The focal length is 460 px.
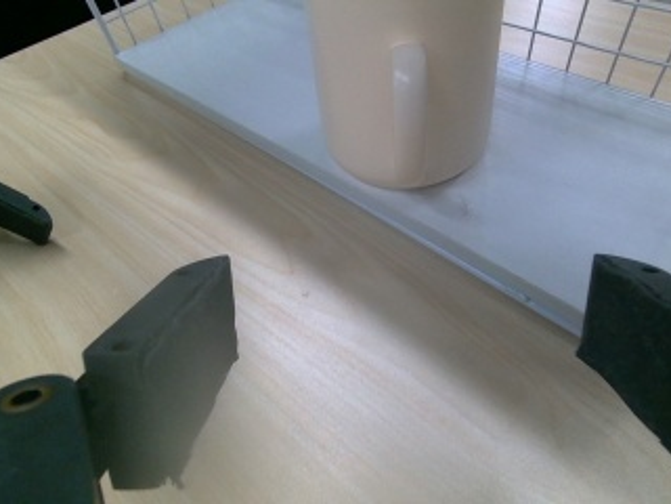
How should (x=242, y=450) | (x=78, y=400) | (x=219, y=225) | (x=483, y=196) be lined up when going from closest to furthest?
1. (x=78, y=400)
2. (x=242, y=450)
3. (x=483, y=196)
4. (x=219, y=225)

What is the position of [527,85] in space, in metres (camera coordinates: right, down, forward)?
(0.116, -0.101, 0.267)

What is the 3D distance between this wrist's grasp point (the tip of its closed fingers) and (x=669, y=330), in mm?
56

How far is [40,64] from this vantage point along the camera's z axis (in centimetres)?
39.6

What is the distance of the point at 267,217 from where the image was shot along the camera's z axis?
242 mm

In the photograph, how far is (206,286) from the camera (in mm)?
87

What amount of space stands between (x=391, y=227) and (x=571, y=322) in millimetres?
93

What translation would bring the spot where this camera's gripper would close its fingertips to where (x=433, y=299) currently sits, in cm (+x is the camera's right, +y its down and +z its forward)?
(2.6, 1.2, 8.4)

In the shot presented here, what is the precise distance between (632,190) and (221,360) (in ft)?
0.661

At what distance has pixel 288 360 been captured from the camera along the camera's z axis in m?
0.186

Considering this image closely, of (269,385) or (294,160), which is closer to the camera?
(269,385)

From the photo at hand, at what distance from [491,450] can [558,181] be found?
12.9 cm

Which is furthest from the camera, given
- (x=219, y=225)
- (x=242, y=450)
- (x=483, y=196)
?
(x=219, y=225)

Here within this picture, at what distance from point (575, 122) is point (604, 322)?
18.8cm

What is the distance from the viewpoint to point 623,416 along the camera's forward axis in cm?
15.3

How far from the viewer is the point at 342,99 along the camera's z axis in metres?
0.190

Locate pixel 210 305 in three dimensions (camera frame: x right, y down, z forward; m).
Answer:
(-0.023, 0.010, 0.088)

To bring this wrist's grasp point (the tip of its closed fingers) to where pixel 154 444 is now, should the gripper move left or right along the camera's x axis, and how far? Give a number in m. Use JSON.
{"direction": "left", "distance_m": 0.044}

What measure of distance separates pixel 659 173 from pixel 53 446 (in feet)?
0.821

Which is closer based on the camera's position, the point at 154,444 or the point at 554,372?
the point at 154,444

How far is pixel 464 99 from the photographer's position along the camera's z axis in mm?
183

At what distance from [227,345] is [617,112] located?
0.816ft

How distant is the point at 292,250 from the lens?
22.4 centimetres

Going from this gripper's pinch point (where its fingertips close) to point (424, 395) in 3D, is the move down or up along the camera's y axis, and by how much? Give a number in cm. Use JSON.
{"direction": "down", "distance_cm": 4.5}

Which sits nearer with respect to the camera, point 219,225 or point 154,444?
point 154,444

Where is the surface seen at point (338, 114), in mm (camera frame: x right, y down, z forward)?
(2, -60, 198)

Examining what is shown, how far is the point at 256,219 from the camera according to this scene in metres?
0.242
